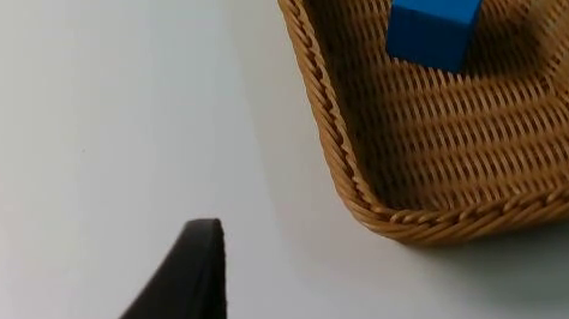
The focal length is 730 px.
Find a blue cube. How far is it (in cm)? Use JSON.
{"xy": [436, 5], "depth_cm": 47.1}
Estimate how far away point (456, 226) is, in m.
0.374
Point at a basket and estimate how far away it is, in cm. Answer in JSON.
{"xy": [521, 140], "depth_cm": 46.6}
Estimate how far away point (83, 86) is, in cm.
53.0
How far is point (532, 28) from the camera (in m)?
0.517
